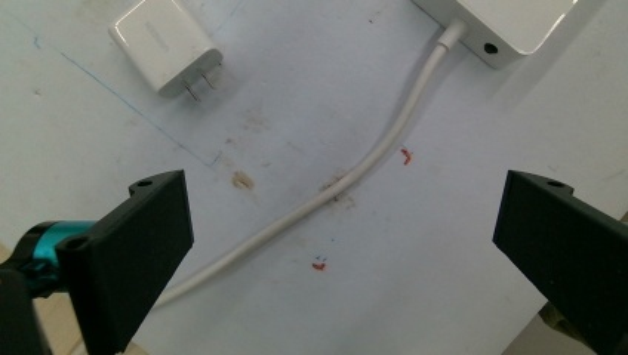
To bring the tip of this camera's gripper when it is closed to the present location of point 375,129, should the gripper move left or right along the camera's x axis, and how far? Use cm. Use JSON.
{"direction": "right", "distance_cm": 3.2}

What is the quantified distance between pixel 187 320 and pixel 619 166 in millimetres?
316

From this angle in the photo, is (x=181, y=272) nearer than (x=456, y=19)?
No

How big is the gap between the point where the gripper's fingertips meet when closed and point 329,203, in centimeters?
10.7

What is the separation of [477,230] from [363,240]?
0.259 feet

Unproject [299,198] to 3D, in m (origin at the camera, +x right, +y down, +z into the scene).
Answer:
(-0.009, 0.015, 0.219)

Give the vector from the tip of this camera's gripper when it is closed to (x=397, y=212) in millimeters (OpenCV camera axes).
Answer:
(47, 18, 106)

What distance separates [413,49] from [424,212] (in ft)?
0.362

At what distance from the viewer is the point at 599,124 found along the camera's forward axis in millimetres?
217

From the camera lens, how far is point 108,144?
218 millimetres

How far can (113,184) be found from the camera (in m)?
0.219

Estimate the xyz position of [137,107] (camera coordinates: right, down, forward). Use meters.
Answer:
(-0.119, -0.047, 0.217)

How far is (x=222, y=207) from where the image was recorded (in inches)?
8.62

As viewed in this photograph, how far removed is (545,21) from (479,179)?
10.1cm

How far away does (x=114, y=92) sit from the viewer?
21.6cm

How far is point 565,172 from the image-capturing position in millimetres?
218

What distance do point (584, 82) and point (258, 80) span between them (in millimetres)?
220

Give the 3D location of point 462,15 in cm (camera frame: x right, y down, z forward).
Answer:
(9.0, -9.7, 19.1)

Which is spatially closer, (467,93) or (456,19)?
(456,19)

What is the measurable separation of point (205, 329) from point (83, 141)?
0.154 meters

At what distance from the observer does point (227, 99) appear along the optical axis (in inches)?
8.51

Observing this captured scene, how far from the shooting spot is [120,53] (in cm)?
21.5

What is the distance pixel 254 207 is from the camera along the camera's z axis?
219mm

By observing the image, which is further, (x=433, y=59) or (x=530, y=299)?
(x=530, y=299)

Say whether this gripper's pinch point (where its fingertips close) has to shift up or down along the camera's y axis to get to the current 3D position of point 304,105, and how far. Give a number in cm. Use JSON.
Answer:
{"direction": "up", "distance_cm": 5.5}
